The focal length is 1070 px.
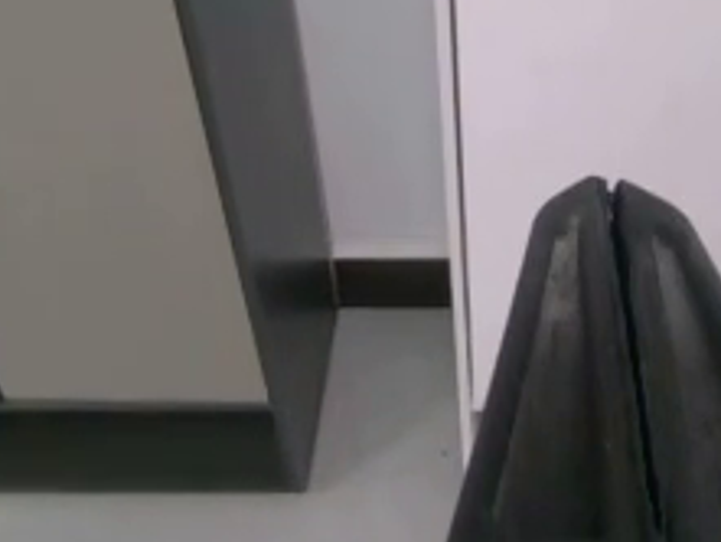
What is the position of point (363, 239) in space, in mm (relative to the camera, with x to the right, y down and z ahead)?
(4, -34, 1214)

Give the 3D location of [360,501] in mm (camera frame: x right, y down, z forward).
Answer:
(1, 227, 1074)

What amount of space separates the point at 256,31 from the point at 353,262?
0.408 metres

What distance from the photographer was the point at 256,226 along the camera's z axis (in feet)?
2.911

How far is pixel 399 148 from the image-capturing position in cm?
112.1

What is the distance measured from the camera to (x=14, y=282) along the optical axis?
2.997 ft

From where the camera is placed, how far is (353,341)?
3.927 feet

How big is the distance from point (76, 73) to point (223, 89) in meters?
0.098

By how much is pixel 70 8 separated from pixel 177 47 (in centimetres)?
7.0

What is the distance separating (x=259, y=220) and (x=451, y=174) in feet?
0.613

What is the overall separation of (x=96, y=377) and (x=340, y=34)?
15.16 inches

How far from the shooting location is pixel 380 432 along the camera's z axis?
3.678ft

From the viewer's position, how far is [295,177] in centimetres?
103.8

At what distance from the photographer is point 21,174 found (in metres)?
0.834

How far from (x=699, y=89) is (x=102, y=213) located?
45.3cm

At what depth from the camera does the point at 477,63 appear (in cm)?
71.9

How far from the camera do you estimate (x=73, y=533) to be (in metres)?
1.089

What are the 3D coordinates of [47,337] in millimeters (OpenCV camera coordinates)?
(-262, 57, 958)
